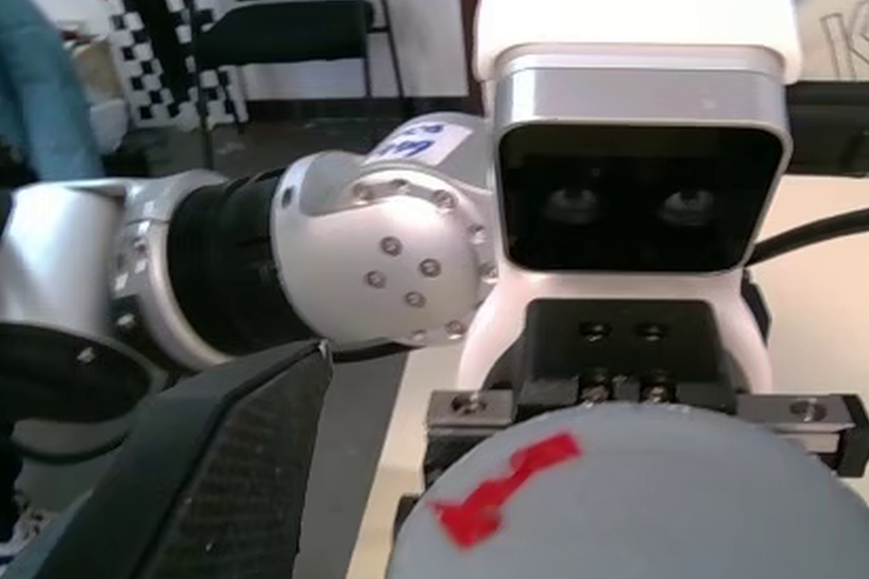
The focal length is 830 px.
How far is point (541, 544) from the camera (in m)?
0.077
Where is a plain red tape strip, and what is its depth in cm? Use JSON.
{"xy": [470, 523], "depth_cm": 8.1}
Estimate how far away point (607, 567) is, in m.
0.075
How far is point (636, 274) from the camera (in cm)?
15.6
